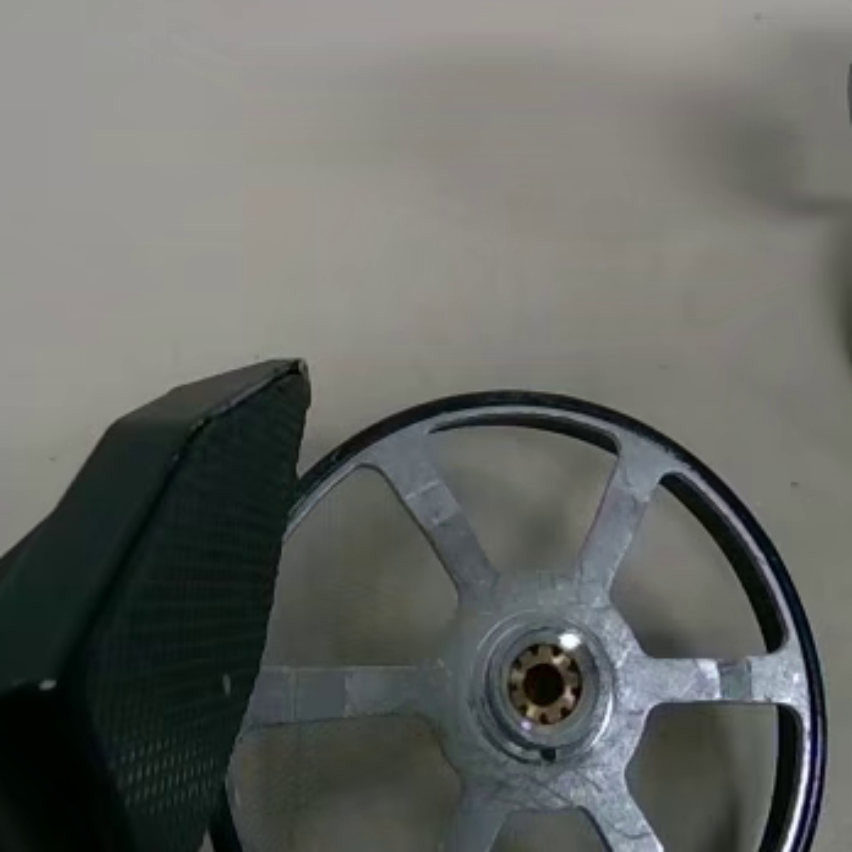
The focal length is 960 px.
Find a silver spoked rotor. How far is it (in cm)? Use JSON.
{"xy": [537, 698], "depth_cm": 12.0}
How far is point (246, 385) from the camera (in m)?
0.09
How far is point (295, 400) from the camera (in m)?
0.10
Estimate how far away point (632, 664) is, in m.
0.13
